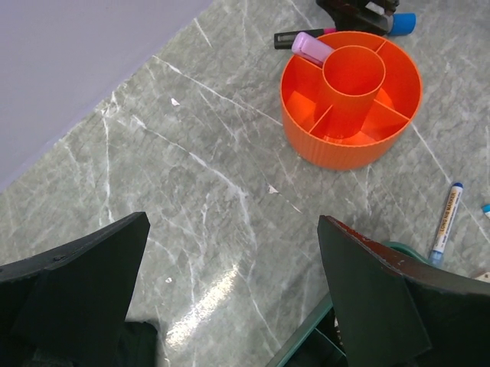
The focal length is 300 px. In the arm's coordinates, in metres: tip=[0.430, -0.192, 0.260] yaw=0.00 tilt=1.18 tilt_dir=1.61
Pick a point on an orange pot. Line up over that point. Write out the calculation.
Orange pot: at (349, 107)
Spot straight below the gripper: (259, 255)
Error right in the picture ≈ 0.101 m
Error up in the picture ≈ 0.144 m
Picture right, in the arm's axes = (cos(yaw), sin(yaw)) = (cos(0.00), sin(0.00)) = (1.000, 0.000)
Picture up, in the arm's axes = (-sin(yaw), cos(yaw)) = (0.000, 1.000)
Move = error right × picture right + error up × picture up = 0.101 × (1.000, 0.000) + 0.144 × (0.000, 1.000) = (0.101, 0.144) m
New position = tip + move = (0.430, -0.192) + (0.101, 0.144) = (0.531, -0.048) m
Length of the move = √(0.101² + 0.144²) = 0.176 m
Lined up before the move (within 0.02 m)? 0.176 ≥ 0.02, so no
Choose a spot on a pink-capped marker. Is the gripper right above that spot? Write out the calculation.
Pink-capped marker: at (307, 46)
Spot straight below the gripper: (259, 255)
Error right in the picture ≈ 0.061 m
Error up in the picture ≈ 0.218 m
Picture right, in the arm's axes = (cos(yaw), sin(yaw)) = (cos(0.00), sin(0.00)) = (1.000, 0.000)
Picture up, in the arm's axes = (-sin(yaw), cos(yaw)) = (0.000, 1.000)
Move = error right × picture right + error up × picture up = 0.061 × (1.000, 0.000) + 0.218 × (0.000, 1.000) = (0.061, 0.218) m
New position = tip + move = (0.430, -0.192) + (0.061, 0.218) = (0.491, 0.026) m
Length of the move = √(0.061² + 0.218²) = 0.226 m
Lined up (within 0.02 m)? 0.226 ≥ 0.02, so no
